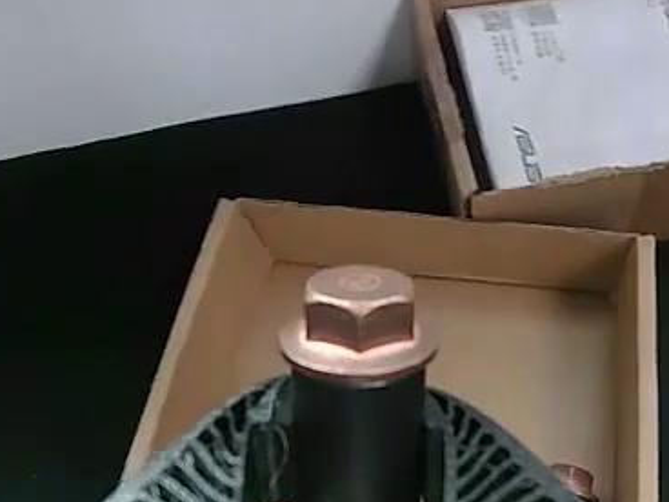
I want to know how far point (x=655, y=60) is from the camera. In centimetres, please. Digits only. 31.0
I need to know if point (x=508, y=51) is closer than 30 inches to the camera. yes
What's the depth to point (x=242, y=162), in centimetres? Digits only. 37.7
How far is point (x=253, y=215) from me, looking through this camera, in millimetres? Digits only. 317
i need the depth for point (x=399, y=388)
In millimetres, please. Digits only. 114
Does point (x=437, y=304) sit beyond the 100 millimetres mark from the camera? yes
